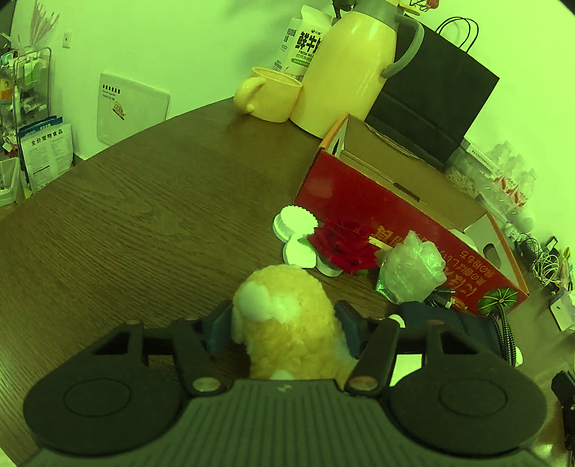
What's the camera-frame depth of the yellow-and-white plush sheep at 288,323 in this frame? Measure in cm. The camera is 11.7cm from the yellow-and-white plush sheep at 288,323.
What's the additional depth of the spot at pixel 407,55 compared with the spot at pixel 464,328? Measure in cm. by 12.8cm
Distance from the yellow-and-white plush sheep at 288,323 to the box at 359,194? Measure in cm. Roughly 16.5cm in a straight line.
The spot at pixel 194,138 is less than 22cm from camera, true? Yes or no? No.
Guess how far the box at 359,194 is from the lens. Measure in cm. That's 24.3cm.
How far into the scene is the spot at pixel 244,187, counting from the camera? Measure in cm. Estimated at 27.2cm.
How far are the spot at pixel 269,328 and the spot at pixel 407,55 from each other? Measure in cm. About 44.1cm.
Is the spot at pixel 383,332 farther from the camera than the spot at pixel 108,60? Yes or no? No.
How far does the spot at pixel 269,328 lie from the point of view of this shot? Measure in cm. Close to 11.7cm.
